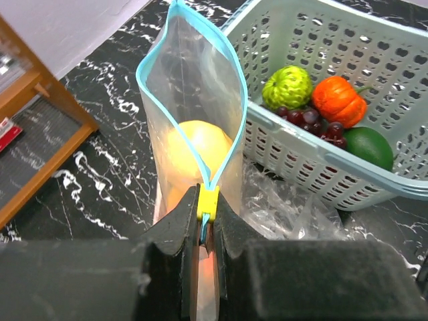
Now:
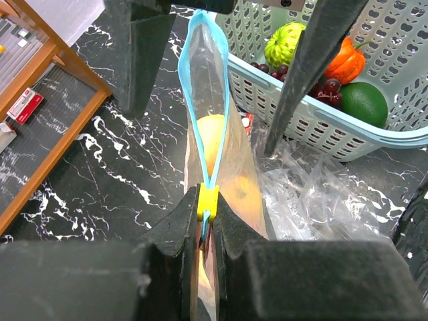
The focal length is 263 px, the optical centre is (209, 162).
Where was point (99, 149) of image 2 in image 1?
[78, 188]
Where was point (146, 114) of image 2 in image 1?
[133, 151]
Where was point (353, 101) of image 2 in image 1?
[358, 146]
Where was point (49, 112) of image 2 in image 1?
[26, 145]
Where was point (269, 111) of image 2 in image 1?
[269, 153]
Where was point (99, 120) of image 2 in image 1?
[82, 156]
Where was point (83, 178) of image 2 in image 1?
[55, 221]
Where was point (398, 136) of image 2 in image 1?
[424, 186]
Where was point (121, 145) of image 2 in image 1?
[103, 185]
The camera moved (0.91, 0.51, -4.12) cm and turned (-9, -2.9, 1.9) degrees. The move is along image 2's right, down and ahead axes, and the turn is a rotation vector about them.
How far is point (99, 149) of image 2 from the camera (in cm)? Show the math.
Match in image 1: (78, 188)
Lens distortion: small
Without the rotation = (78, 188) rotated by (9, 2.9, -1.9) degrees = (95, 150)
Disparity in x = 95 − 99 = -4 px, too small to triangulate
Estimated depth ≈ 49.3 cm
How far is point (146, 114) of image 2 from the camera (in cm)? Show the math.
Match in image 1: (133, 151)
Lens distortion: small
Without the rotation = (133, 151) rotated by (9, 2.9, -1.9) degrees = (145, 112)
Disparity in y = 112 − 114 = -2 px, too small to triangulate
Estimated depth ≈ 49.8 cm
